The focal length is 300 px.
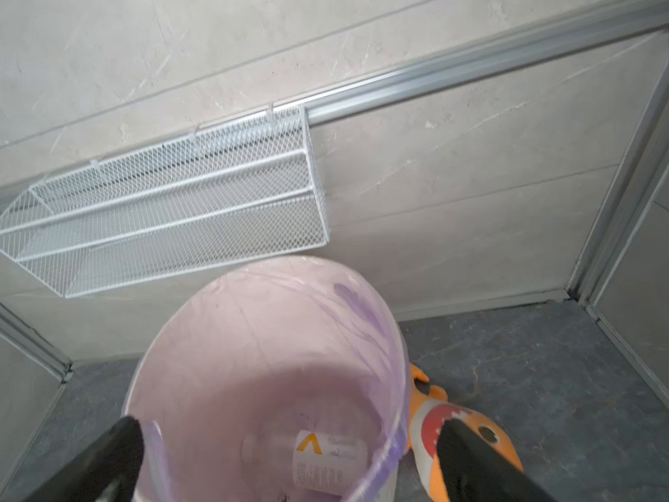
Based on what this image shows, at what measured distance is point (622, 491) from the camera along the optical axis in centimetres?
41.8

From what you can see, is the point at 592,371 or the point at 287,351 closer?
the point at 287,351

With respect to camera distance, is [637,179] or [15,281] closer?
[637,179]

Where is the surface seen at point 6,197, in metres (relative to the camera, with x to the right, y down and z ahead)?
(-0.513, -0.079, 0.406)

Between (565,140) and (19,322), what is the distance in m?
1.09

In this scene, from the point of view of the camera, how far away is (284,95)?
38.9 centimetres

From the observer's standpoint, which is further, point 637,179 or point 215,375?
point 637,179

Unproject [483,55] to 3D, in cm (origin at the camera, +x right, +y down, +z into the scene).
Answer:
(16.5, -20.8, 37.9)

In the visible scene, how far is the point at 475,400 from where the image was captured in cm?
51.1

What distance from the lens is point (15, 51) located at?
32.0 cm

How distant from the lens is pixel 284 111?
0.38 metres

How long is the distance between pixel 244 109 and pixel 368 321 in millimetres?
299

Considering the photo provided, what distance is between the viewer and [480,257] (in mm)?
590

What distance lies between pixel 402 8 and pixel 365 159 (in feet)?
0.54

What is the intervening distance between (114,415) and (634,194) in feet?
3.19

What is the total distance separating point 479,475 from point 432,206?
0.46 metres

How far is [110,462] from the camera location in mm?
64

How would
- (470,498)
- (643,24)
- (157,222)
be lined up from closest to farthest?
(470,498)
(157,222)
(643,24)

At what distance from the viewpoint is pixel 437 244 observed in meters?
0.56

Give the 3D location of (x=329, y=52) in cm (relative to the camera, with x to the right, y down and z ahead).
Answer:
(-0.8, -22.1, 36.7)

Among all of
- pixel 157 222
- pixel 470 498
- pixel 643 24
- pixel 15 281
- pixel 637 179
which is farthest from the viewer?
pixel 15 281

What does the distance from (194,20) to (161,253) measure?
29.1 centimetres

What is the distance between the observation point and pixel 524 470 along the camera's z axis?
44.1 cm
